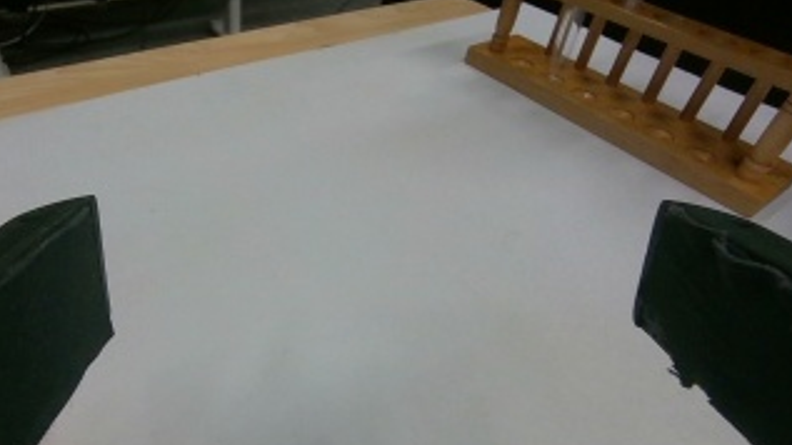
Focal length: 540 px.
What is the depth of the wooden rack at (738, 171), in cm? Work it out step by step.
Real size ≈ 21.6 cm
Edge pixels: (493, 36), (789, 143)
Size in the image = √((789 − 493)² + (143 − 36)²) = 315 px
Depth = focal length × real size ÷ size in the image = 540 × 21.6 ÷ 315 = 37.0 cm
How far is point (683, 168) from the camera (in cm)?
35.4
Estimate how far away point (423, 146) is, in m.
0.364
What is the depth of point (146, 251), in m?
0.268
